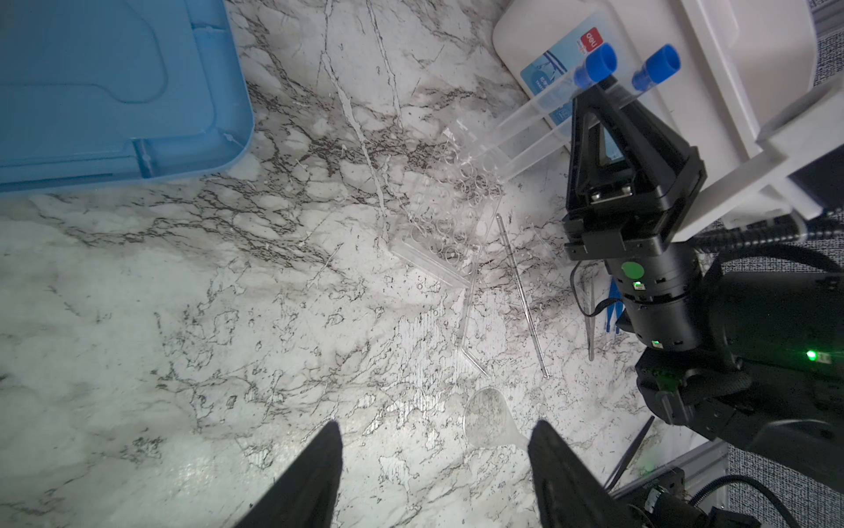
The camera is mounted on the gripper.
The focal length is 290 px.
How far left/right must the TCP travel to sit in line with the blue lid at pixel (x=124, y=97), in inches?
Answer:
About 8 inches to the left.
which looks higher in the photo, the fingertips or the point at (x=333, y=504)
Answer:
In the photo, the fingertips appear higher than the point at (x=333, y=504).
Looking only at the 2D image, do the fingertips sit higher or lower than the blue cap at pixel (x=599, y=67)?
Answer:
In the 2D image, the fingertips appear lower than the blue cap at pixel (x=599, y=67).
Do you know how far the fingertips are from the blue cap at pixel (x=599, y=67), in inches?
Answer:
I estimate 8 inches.
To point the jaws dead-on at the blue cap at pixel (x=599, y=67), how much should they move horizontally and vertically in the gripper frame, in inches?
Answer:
It's 4 inches to the right and 4 inches up.
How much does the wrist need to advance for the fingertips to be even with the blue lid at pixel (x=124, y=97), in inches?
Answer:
6 inches from the fingertips.
